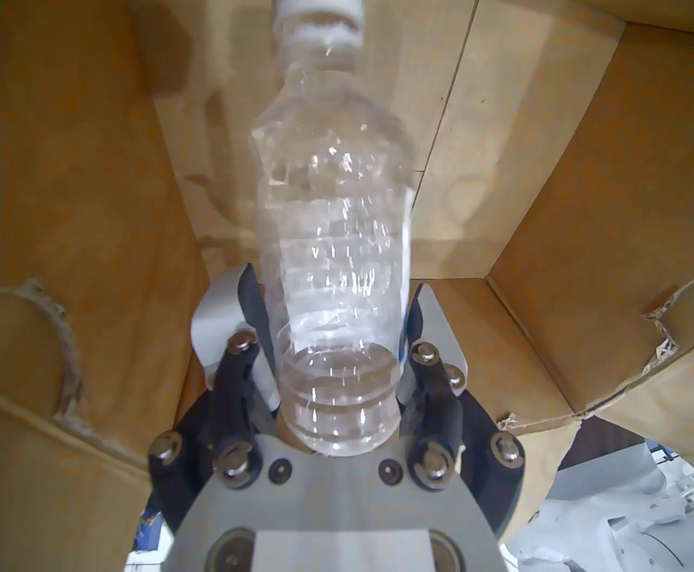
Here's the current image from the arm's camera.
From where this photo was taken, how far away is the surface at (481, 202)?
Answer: 21.9cm
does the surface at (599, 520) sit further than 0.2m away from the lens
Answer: yes
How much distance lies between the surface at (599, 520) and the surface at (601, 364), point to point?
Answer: 46.8cm
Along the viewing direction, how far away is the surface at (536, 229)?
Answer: 22.4cm
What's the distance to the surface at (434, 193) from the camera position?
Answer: 20.8cm
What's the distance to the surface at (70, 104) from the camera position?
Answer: 8.0cm
